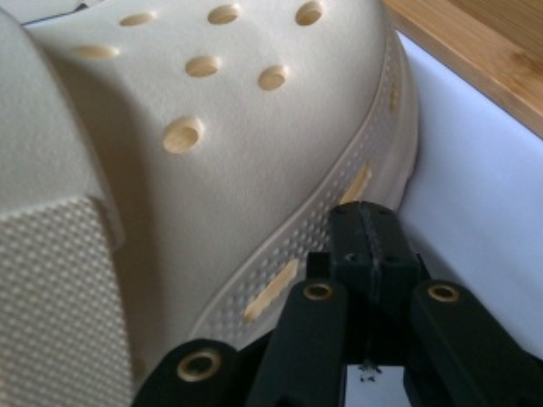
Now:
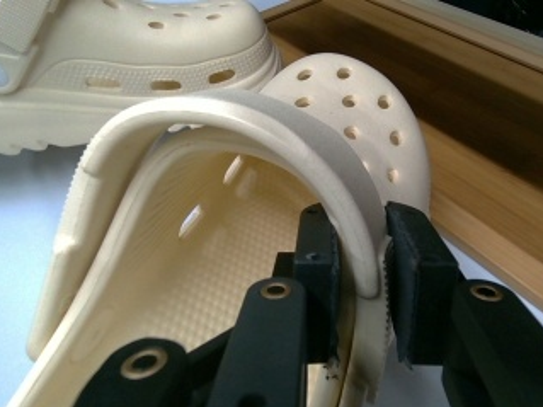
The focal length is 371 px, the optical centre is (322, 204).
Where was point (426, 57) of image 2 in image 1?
out of view
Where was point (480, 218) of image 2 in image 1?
out of view
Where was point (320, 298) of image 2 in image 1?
on the gripper
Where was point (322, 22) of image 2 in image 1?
out of view
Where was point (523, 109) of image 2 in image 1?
out of view
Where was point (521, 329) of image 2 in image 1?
on the gripper
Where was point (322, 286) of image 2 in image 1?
on the gripper
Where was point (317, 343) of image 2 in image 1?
on the gripper
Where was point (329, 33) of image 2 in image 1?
out of view
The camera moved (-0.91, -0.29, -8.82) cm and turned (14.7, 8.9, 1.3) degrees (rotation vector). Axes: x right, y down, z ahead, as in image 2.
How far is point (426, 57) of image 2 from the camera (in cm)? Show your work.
Same point in image 1: out of view, so can't triangulate
Depth ≈ 35.8 cm
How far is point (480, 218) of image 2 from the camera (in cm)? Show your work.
Same point in image 1: out of view, so can't triangulate
Depth ≈ 23.4 cm
